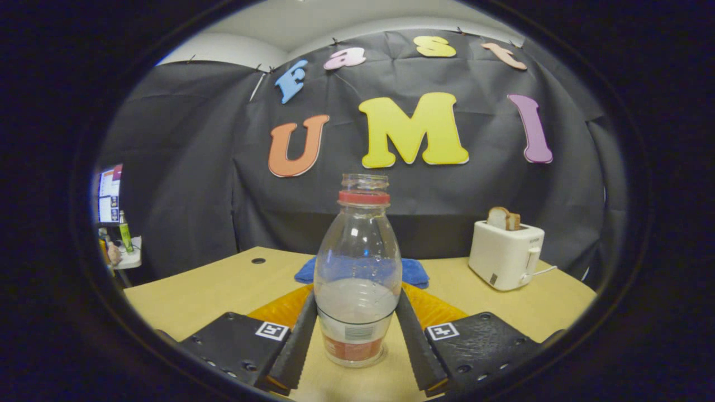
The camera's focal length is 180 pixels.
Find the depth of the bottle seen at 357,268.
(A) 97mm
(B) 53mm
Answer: A
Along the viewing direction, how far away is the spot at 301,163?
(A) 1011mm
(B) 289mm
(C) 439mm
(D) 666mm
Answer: D
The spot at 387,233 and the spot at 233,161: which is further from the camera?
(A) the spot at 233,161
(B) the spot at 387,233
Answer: A
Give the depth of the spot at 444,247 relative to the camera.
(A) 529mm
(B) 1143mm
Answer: A
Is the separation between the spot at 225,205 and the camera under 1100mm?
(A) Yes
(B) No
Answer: A
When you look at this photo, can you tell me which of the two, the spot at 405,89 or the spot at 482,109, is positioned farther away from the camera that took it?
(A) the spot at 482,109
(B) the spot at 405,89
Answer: B
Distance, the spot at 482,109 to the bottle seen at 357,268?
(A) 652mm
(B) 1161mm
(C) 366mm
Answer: A
